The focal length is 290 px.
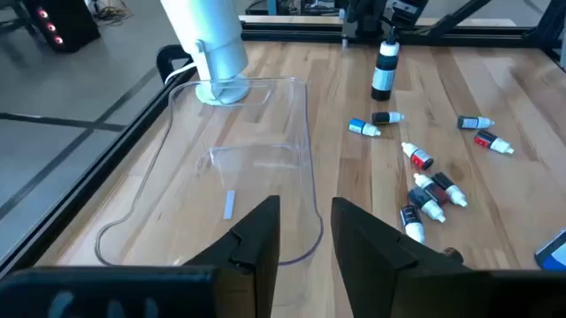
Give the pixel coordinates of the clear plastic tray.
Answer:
[238, 168]

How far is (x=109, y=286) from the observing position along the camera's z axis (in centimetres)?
3.4

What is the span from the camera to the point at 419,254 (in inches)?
2.51

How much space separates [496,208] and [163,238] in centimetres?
39.5

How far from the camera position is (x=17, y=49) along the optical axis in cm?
298.7

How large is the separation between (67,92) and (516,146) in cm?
290.4

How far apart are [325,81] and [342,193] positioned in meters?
0.280

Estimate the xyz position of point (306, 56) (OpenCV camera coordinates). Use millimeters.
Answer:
(48, -236, 646)

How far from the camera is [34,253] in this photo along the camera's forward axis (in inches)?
12.62

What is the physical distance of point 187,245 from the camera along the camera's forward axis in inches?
12.78

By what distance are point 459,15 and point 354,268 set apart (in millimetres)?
718

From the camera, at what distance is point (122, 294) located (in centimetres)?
3.5

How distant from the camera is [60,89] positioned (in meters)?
2.352

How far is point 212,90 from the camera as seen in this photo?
1.661 ft

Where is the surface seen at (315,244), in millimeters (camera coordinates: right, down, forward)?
(33, 92, 317)

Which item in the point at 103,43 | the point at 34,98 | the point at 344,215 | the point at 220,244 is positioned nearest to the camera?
the point at 220,244

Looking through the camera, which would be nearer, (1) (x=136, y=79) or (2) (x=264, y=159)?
(2) (x=264, y=159)

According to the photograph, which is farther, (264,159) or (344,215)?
(264,159)
